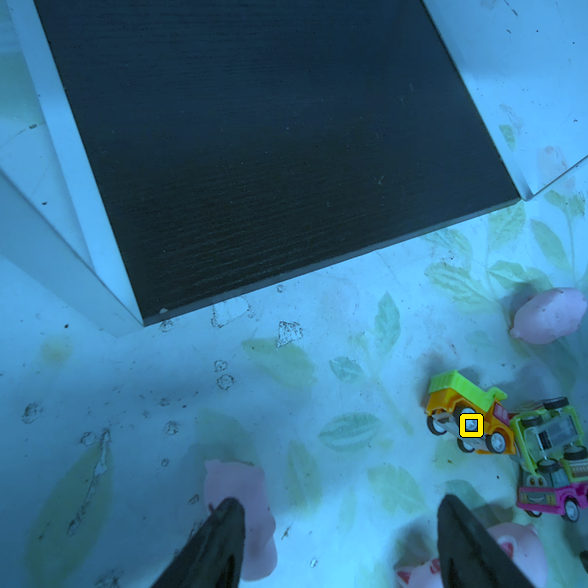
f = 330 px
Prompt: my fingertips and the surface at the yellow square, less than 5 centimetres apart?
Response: no

